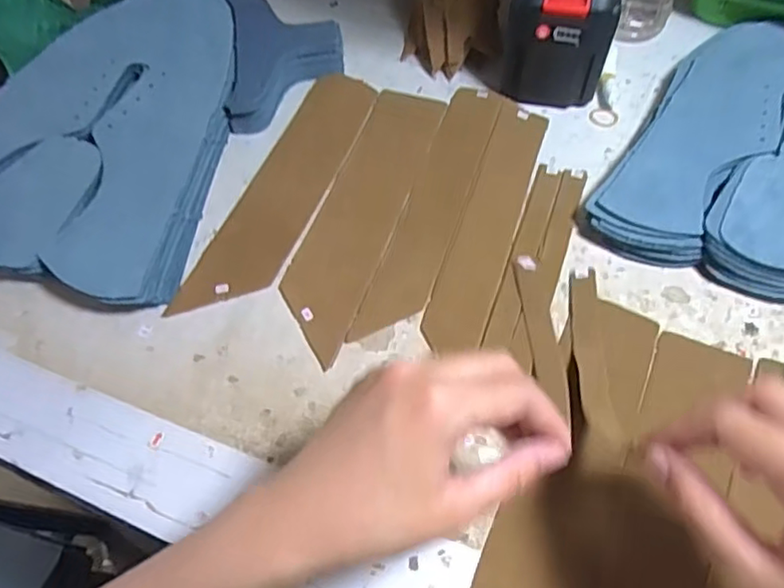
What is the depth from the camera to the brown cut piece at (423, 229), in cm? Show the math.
Edge pixels: (485, 94), (381, 328)
Real span across the view ≈ 18.3 cm
Span in pixels = √((485 - 381)² + (328 - 94)²) = 256 px
Focal length ≈ 620 px
Depth = focal length × real span / span in pixels = 620 × 18.3 / 256 = 44.3 cm
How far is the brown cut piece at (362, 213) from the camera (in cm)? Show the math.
Edge pixels: (436, 100), (319, 363)
Real span across the view ≈ 20.7 cm
Span in pixels = √((436 - 319)² + (363 - 100)²) = 288 px
Depth = focal length × real span / span in pixels = 620 × 20.7 / 288 = 44.6 cm
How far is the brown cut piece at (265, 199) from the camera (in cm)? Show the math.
Edge pixels: (360, 81), (214, 303)
Real span across the view ≈ 19.6 cm
Span in pixels = √((360 - 214)² + (303 - 81)²) = 266 px
Depth = focal length × real span / span in pixels = 620 × 19.6 / 266 = 45.7 cm
